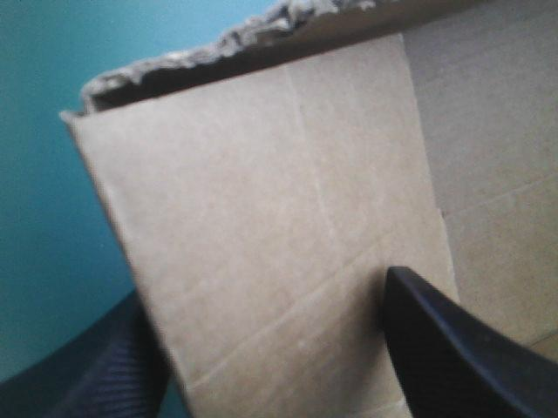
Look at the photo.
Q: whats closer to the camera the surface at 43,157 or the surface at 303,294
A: The surface at 303,294 sits closer.
